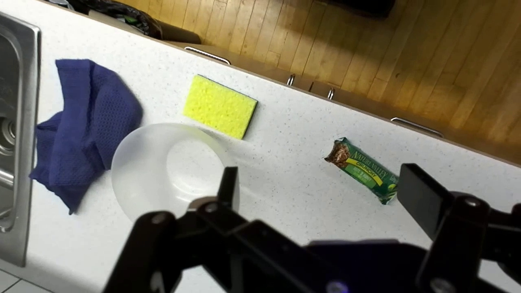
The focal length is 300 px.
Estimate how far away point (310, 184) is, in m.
0.512
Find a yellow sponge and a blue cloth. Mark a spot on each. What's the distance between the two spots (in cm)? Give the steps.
Yellow sponge: pixel (220, 107), depth ≈ 49.0 cm
Blue cloth: pixel (87, 126), depth ≈ 51.2 cm
Difference across the image ≈ 23.2 cm
Depth difference = 51.2 - 49.0 = 2.2 cm
Total distance = √(difference across the image² + depth difference²) = √(23.2² + 2.2²) = 23.3 cm
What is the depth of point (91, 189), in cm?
59.8
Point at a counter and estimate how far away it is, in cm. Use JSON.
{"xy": [276, 183], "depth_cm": 52.3}
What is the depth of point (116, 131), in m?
0.515
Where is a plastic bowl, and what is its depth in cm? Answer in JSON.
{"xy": [141, 175], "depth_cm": 52.6}
